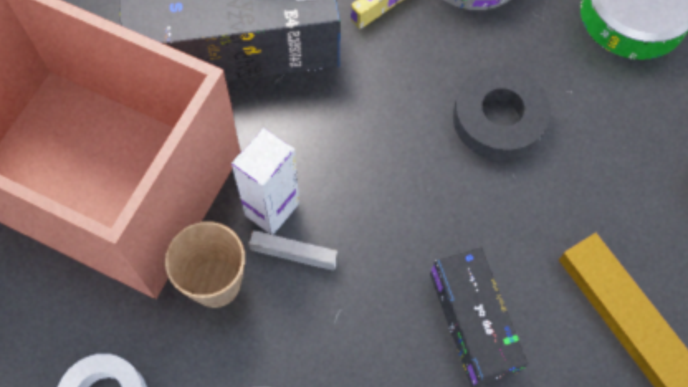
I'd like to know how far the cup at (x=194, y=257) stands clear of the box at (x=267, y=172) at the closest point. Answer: 0.027 metres
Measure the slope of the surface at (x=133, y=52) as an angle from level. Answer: 89 degrees
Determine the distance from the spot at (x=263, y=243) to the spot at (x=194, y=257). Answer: 0.049 metres
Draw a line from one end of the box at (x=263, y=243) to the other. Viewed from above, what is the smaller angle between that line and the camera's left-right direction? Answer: 14 degrees
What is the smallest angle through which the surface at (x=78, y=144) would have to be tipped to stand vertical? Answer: 90 degrees
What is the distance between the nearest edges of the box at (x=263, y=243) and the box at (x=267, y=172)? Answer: 0.005 metres
